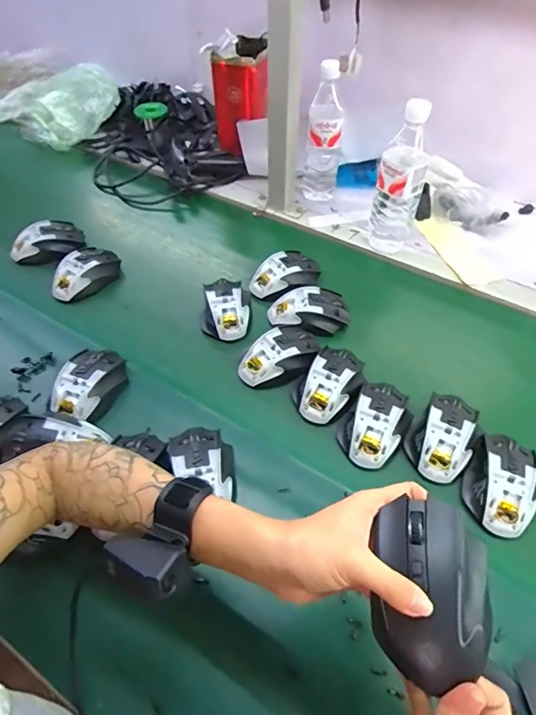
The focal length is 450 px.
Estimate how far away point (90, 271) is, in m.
0.69
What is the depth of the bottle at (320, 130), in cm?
79.5
